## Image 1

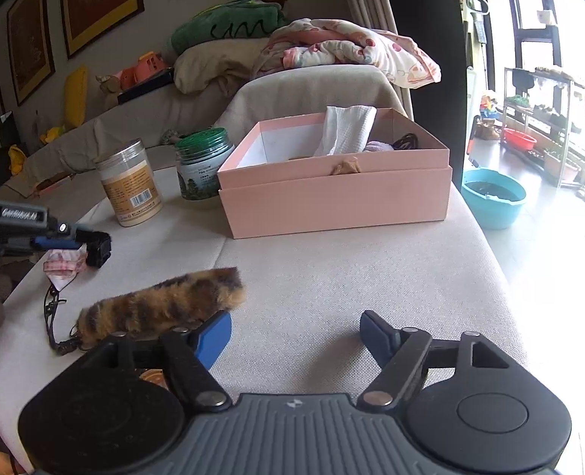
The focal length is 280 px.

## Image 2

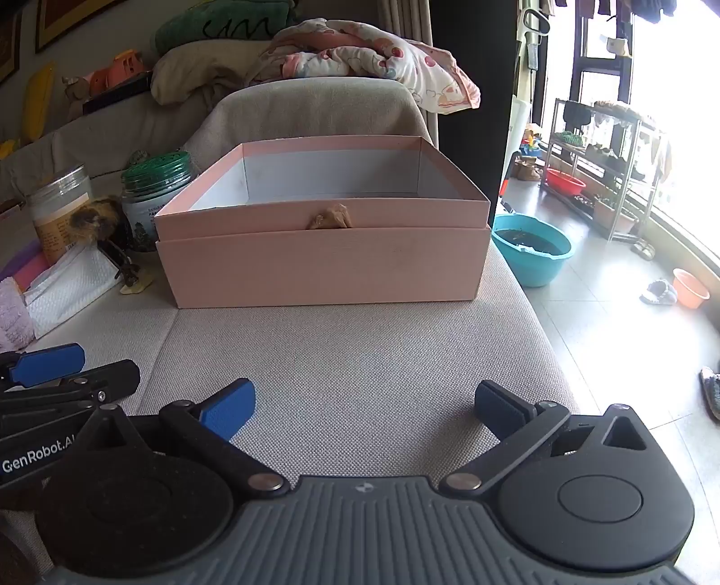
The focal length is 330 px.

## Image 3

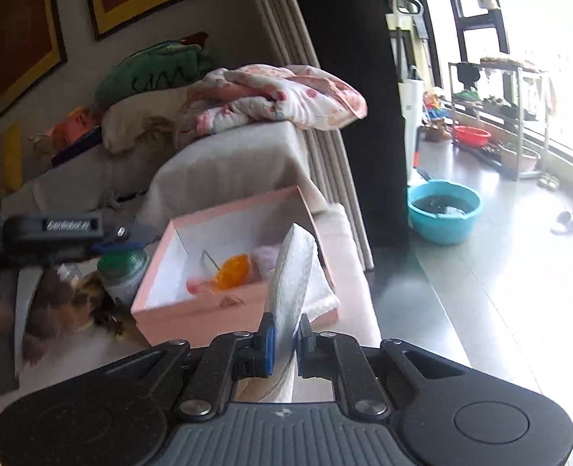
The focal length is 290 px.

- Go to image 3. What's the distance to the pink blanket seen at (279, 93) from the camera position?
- The camera's distance to the pink blanket seen at (279, 93) comes out to 56 centimeters.
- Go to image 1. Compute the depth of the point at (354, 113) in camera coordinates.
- The photo places the point at (354, 113) at a depth of 35 centimeters.
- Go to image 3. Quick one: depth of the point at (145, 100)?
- From the look of it, the point at (145, 100) is 93 centimeters from the camera.
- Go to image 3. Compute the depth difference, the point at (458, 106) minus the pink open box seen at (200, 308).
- The point at (458, 106) sits deeper in the scene than the pink open box seen at (200, 308), by 225 centimeters.
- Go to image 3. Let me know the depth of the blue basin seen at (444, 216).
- The distance from the camera to the blue basin seen at (444, 216) is 106 centimeters.
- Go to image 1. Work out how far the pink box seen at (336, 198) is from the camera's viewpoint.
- The camera sees the pink box seen at (336, 198) at a depth of 23 centimeters.
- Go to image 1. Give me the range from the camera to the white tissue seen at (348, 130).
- The white tissue seen at (348, 130) sits 34 centimeters from the camera.
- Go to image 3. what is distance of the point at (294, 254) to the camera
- The z-distance from the camera to the point at (294, 254) is 13 centimeters.
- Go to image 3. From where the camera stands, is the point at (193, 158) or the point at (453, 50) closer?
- For the point at (193, 158) versus the point at (453, 50), closer to the camera is the point at (193, 158).
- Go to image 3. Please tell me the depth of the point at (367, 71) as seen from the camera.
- Seen from the camera, the point at (367, 71) lies at a depth of 86 centimeters.
